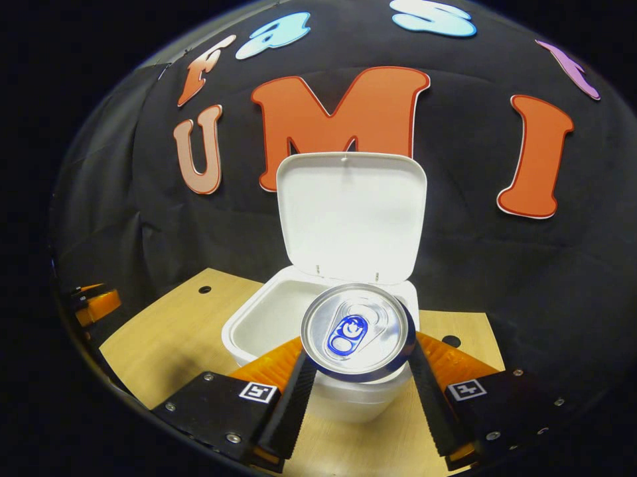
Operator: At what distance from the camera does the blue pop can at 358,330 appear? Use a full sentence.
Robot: Looking through the camera, the blue pop can at 358,330 is about 106 mm away.
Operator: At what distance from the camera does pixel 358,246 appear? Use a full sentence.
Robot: Looking through the camera, pixel 358,246 is about 268 mm away.
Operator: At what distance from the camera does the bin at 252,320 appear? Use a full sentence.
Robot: Looking through the camera, the bin at 252,320 is about 227 mm away.
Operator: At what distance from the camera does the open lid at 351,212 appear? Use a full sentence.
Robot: Looking through the camera, the open lid at 351,212 is about 251 mm away.
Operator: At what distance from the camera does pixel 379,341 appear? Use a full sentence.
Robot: Looking through the camera, pixel 379,341 is about 99 mm away.
